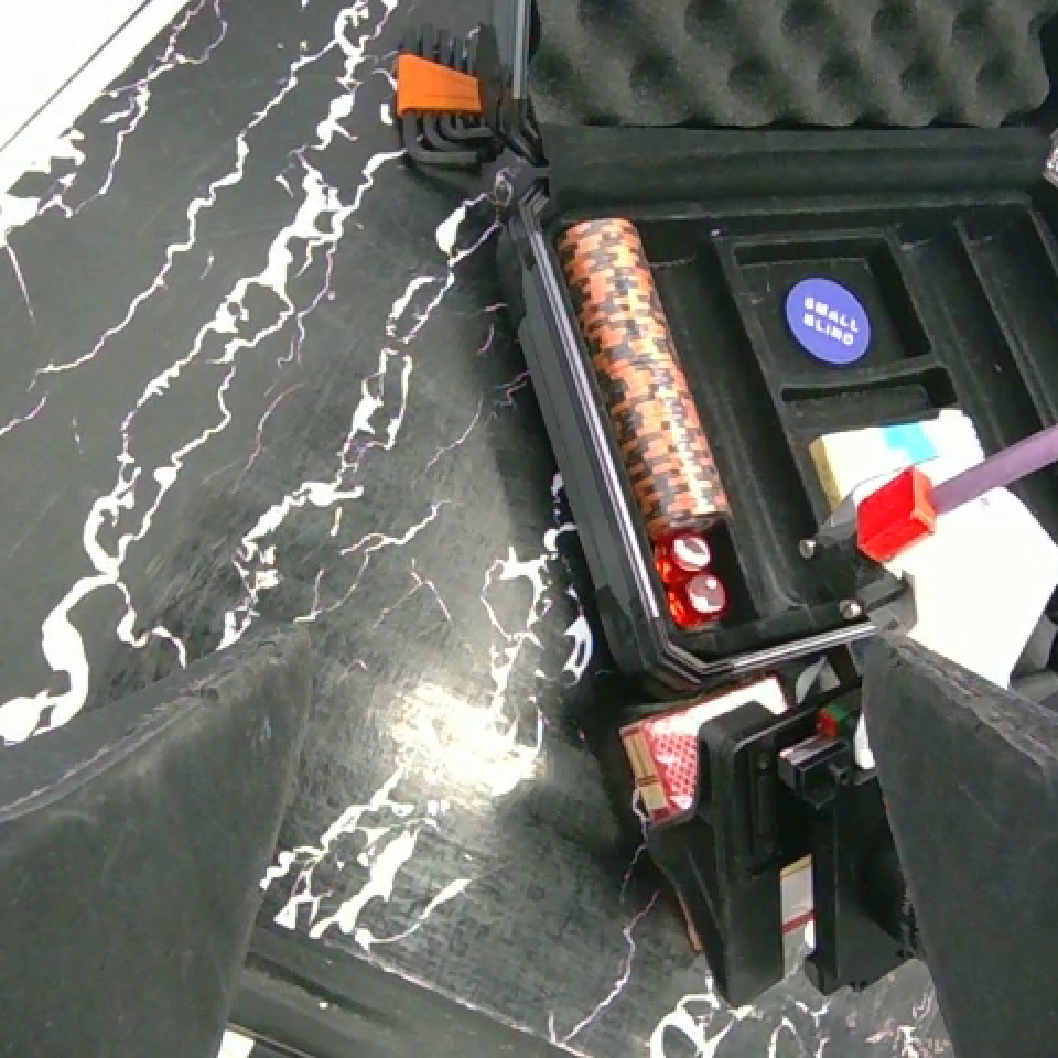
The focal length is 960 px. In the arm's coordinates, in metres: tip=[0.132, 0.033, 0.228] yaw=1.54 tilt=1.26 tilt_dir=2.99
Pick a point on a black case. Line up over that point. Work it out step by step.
Black case: at (942, 230)
Spot straight below the gripper: (380, 788)
Offset right in the picture ≈ 0.266 m
Offset up in the picture ≈ 0.296 m
Picture right, in the arm's axes = (cos(yaw), sin(yaw)) = (cos(1.54), sin(1.54)) = (0.031, 1.000)
Picture up, in the arm's axes = (-sin(yaw), cos(yaw)) = (-1.000, 0.031)
Move = offset right × picture right + offset up × picture up = 0.266 × (0.031, 1.000) + 0.296 × (-1.000, 0.031) = (-0.288, 0.275) m
Target = tip + move = (0.132, 0.033) + (-0.288, 0.275) = (-0.156, 0.308) m
Length of the move = √((-0.288)² + 0.275²) = 0.398 m
Already lined up (within 0.02 m)? 0.398 ≥ 0.02, so no
